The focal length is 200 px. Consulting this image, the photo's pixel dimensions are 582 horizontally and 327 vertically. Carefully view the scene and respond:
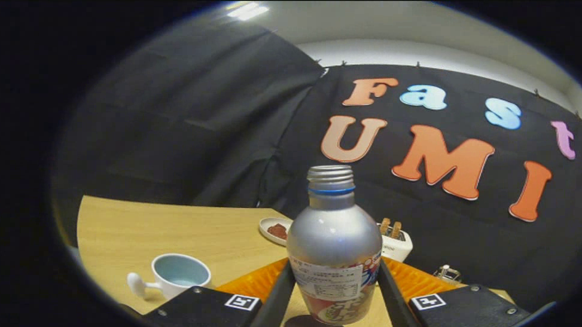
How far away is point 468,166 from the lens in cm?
51.0

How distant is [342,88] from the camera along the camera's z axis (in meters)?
0.956

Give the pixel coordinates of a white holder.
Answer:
(395, 243)

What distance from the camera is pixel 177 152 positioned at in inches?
26.44

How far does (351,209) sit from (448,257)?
750mm

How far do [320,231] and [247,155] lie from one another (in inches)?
33.07

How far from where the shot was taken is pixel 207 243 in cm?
39.8

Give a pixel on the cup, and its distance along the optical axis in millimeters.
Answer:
(177,275), 189 millimeters

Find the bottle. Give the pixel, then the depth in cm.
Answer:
(335, 250), 9.3 cm

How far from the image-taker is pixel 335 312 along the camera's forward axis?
0.321 feet

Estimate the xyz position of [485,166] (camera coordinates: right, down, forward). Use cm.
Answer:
(70.2, -2.6, 45.7)

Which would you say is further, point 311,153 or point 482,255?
point 311,153

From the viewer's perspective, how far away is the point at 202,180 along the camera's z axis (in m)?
0.786

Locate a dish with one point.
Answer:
(274, 229)

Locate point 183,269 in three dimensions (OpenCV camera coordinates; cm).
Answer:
(-15.6, 14.9, 19.6)

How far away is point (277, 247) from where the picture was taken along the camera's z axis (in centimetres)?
51.1

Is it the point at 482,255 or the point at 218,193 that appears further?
the point at 218,193

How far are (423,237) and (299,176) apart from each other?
67.0 cm

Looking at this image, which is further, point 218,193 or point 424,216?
point 218,193

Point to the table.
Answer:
[182, 232]

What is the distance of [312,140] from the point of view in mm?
998

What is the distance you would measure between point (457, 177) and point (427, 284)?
709 millimetres
